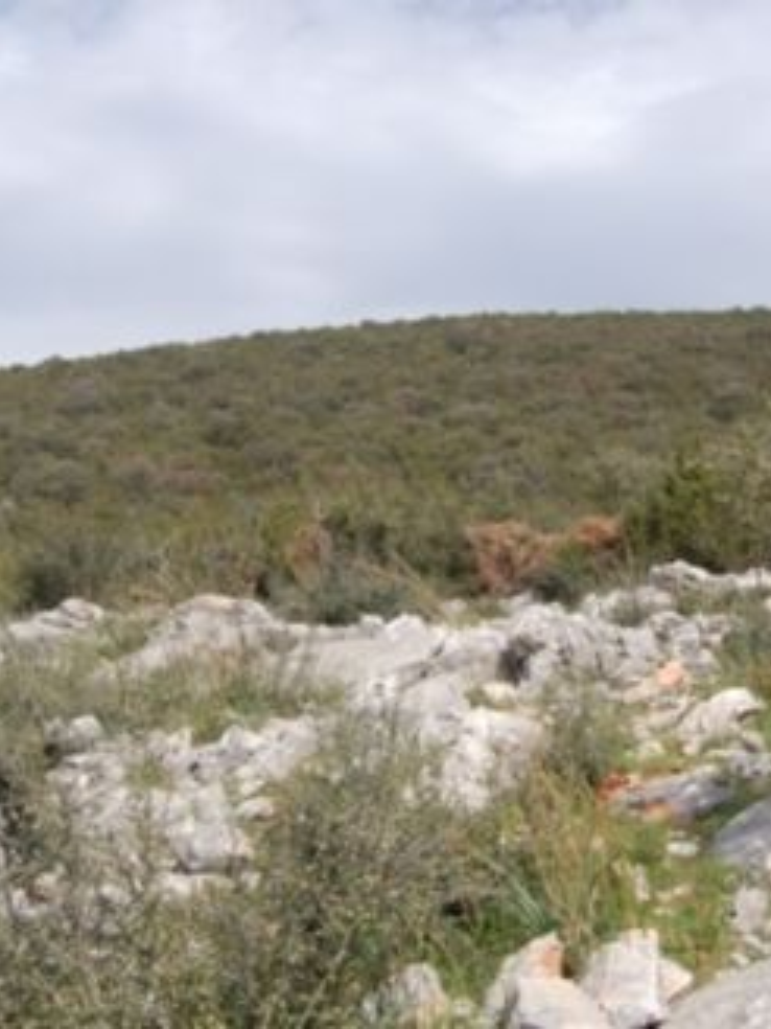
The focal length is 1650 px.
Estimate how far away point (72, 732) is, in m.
7.936
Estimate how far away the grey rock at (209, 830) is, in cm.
573.8
